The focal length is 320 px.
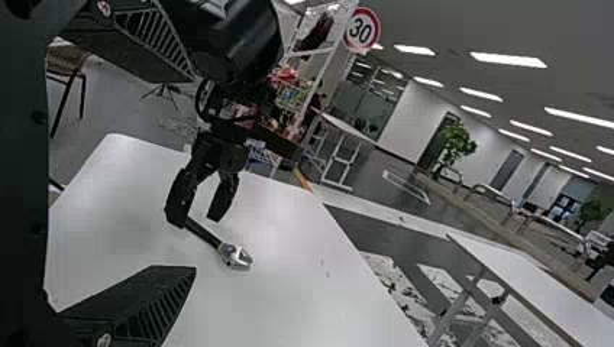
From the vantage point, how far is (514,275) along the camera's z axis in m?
1.195

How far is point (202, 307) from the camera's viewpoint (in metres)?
0.401

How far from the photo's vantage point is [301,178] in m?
3.720

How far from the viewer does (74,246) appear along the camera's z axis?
39.7 cm

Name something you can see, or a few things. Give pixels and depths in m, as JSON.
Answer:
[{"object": "round sign", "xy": [362, 29], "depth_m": 3.246}]

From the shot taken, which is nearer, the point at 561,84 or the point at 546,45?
the point at 546,45

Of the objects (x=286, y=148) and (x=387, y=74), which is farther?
(x=387, y=74)

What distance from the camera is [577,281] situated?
4885 mm

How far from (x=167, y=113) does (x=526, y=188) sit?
730.1 centimetres

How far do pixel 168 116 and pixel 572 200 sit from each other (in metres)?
8.192

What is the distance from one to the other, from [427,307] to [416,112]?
194.20 inches

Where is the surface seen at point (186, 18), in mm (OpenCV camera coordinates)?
(-153, -188, 381)

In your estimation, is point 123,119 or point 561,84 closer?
point 123,119

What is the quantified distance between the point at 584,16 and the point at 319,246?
375.0 centimetres

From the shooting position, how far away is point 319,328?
1.504 feet

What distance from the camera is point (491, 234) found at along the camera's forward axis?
233.45 inches

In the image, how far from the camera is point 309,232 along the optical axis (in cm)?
74.4

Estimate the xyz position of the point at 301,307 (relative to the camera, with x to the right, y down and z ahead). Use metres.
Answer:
(-0.016, 0.210, 0.487)
